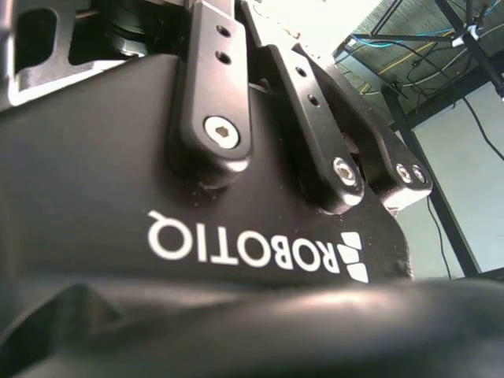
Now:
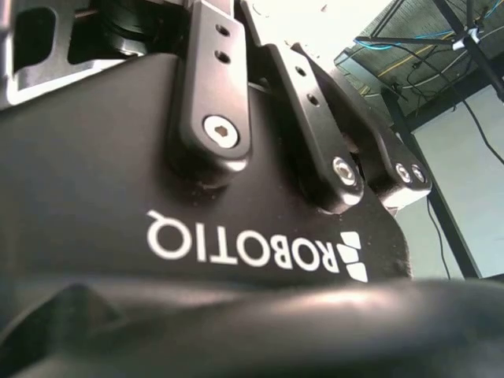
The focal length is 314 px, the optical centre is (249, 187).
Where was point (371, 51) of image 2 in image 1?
[371, 49]
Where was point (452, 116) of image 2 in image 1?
[452, 114]
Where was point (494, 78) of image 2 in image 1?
[494, 75]
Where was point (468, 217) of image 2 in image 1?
[469, 214]
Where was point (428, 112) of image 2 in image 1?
[429, 109]
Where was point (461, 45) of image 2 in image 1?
[461, 42]
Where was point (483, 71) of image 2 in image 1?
[483, 68]
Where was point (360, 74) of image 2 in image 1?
[360, 72]
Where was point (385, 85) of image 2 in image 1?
[385, 83]
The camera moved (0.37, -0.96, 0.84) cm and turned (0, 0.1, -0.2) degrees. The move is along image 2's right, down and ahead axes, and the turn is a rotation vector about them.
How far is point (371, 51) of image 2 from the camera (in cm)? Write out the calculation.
In image 1: (371, 49)
Lens distortion: small
Corrected for the turn = (371, 49) rotated by (0, -0.1, 0.2) degrees = (371, 50)
Shift in y = 50 − 51 = -1 px, too small to triangulate
Depth ≈ 112.6 cm
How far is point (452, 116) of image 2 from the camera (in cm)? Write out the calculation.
In image 1: (452, 114)
Lens distortion: small
Corrected for the turn = (452, 114) rotated by (0, -0.1, 0.2) degrees = (451, 115)
Shift in x = 451 − 452 = -1 px, too small to triangulate
Depth ≈ 128.3 cm
